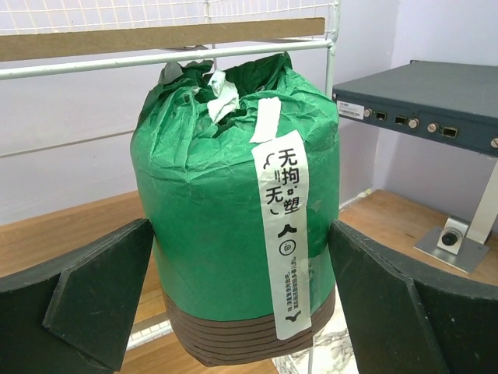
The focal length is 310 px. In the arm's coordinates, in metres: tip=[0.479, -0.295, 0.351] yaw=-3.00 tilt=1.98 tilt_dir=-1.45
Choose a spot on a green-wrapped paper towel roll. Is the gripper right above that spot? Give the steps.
Green-wrapped paper towel roll: pixel (192, 161)
Where the gripper would land: (237, 229)
Offset right in the picture ≈ -0.012 m
Offset up in the picture ≈ -0.022 m, ignoring height (the point only appears above the landing spot because of the viewpoint)
Picture right, in the arm's axes = (cos(yaw), sin(yaw)) = (cos(-3.00), sin(-3.00)) = (-0.990, -0.141)
Picture up, in the arm's axes = (-sin(yaw), cos(yaw)) = (0.141, -0.990)
Move = offset right × picture right + offset up × picture up = -0.012 × (-0.990, -0.141) + (-0.022) × (0.141, -0.990) = (0.009, 0.023) m
Target = tip + move = (0.479, -0.295) + (0.009, 0.023) = (0.488, -0.272) m
Distance to move = √(0.009² + 0.023²) = 0.025 m
Lined up (within 0.02 m)? 0.025 ≥ 0.02, so no
